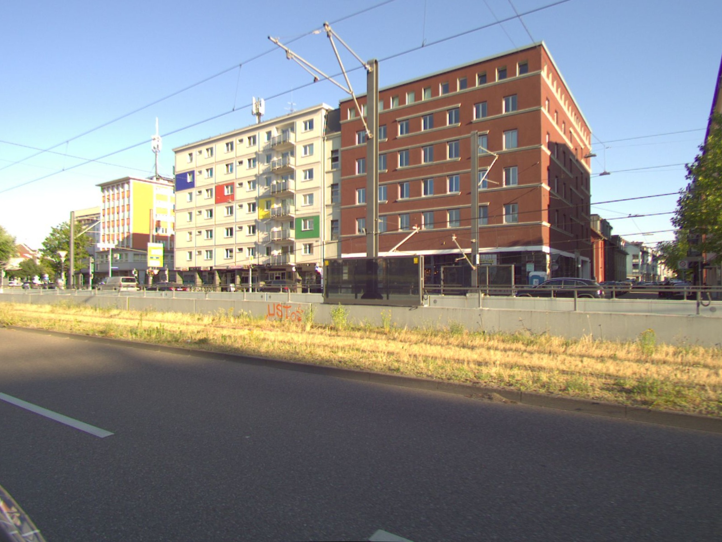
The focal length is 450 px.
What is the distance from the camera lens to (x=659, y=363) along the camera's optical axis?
6.88 m

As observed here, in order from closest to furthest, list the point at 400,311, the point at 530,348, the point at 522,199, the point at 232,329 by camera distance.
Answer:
the point at 530,348, the point at 400,311, the point at 232,329, the point at 522,199

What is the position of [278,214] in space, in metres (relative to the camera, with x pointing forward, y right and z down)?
(53.23, -9.78, -6.50)

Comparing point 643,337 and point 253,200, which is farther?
point 253,200

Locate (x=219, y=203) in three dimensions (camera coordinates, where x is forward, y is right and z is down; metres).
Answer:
(60.82, -19.23, -8.93)

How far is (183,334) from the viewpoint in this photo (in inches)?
428

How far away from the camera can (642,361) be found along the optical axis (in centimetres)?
698

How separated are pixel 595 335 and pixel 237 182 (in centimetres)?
5558

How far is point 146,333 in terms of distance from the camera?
10.6 metres

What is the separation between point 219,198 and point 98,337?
175 ft

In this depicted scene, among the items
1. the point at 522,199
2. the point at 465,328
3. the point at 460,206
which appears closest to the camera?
the point at 465,328

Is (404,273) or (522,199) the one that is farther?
(522,199)

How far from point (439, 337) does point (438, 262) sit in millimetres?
35109

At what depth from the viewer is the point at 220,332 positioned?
11.4 m

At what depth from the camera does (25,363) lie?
7843mm

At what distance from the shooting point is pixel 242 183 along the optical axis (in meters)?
58.2

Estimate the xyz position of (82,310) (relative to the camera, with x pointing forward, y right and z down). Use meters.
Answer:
(19.66, -12.34, 1.68)

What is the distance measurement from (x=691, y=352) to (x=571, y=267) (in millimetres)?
43906

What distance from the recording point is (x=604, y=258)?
70.6 metres

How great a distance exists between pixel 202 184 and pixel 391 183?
31105 millimetres

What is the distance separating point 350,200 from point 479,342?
40370mm

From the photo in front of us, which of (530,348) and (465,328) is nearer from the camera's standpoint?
(530,348)

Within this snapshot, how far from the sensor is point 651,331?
27.6 ft
